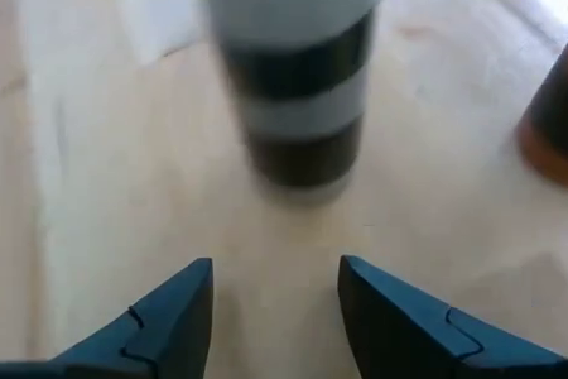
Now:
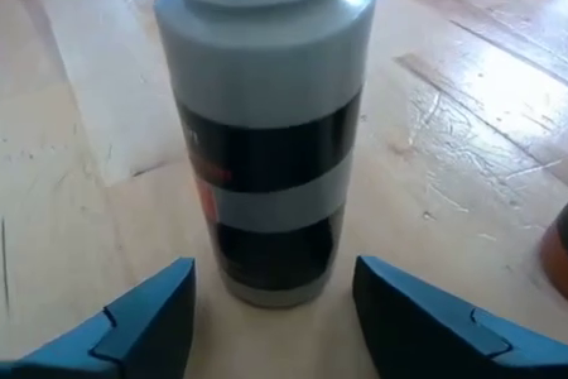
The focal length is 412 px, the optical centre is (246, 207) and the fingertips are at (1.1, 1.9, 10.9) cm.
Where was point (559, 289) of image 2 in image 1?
[531, 162]
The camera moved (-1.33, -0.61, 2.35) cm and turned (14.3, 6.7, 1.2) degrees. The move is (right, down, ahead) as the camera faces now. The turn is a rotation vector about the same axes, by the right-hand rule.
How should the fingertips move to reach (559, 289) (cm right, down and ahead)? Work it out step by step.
In image 1: (531, 162)
Lens distortion: small
With the camera's turn undone = (531, 162) rotated by (-14.3, -6.7, -1.2) degrees = (465, 260)
Parallax in x = 465 - 559 = -94 px
Pixels from centre = 465 - 246 = 219 px
Depth = (focal length * move right - pixels from centre * move ahead) / parallax = (412 * (-1.33) - 219 * 2.35) / (-94) = (-547.96 - 514.65) / (-94) = -1062.61 / (-94) = 11.3 cm
Right of the camera = (x - centre x) * depth / focal length = (559 - 246) * 11.3 / 412 = 8.6 cm
Down from the camera = (y - centre y) * depth / focal length = (289 - 207) * 11.3 / 412 = 2.2 cm
Offset = (right, down, depth) - fingertips = (8.6, 2.2, 11.3) - (1.1, 1.9, 10.9) = (7.5, 0.3, 0.4) cm
Is that point where the fingertips would close? no
